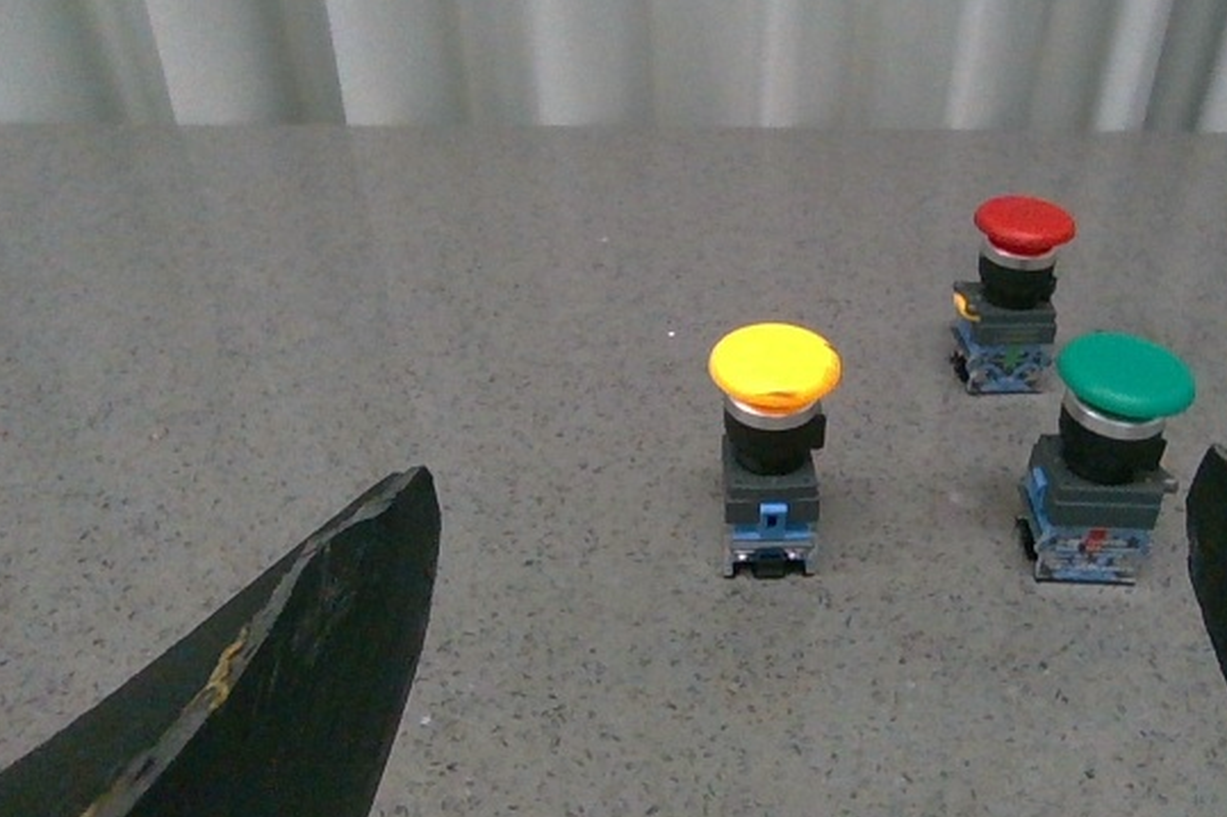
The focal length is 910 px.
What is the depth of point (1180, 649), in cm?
26.4
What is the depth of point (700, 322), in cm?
42.7
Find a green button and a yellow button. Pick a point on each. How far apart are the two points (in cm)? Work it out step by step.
Green button: at (1127, 376), depth ≈ 25.2 cm
Yellow button: at (772, 365), depth ≈ 26.4 cm
Offset in the image plane ≈ 9.8 cm
Depth offset = 26.4 - 25.2 = 1.2 cm
Straight-line distance = √(offset in the image plane² + depth offset²) = √(9.8² + 1.2²) = 9.9 cm
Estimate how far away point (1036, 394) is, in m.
0.377
